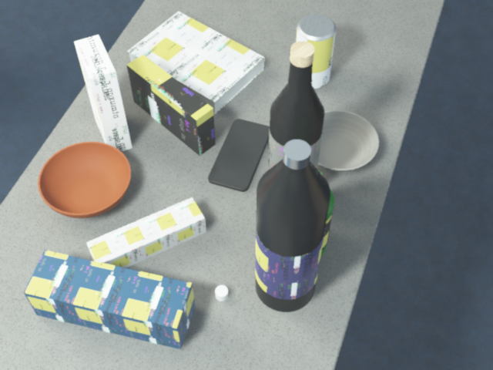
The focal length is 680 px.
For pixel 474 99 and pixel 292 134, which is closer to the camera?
pixel 292 134

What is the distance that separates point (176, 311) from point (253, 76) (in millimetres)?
516

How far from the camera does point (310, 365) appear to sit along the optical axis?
91.8 centimetres

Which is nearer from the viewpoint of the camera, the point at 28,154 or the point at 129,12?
the point at 28,154

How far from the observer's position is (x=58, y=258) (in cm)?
93.7

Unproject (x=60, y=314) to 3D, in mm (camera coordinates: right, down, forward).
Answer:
(-257, 179, 936)

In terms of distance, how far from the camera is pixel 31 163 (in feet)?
3.699

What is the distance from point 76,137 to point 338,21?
1.833 feet

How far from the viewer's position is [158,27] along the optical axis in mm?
1280

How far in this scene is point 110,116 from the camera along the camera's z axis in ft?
3.500

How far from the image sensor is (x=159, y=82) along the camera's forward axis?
1109 mm

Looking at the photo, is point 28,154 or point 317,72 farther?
point 28,154

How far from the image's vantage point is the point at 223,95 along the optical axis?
1182 mm

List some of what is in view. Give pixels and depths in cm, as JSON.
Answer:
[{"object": "book", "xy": [200, 59], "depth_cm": 122.8}, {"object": "bowl", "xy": [347, 141], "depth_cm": 114.8}]

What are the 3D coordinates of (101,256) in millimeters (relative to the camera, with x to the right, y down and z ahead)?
(-209, 103, 975)

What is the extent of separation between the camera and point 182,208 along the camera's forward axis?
102.4 centimetres

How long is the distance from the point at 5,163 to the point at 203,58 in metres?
1.031

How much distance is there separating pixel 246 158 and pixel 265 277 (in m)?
0.273
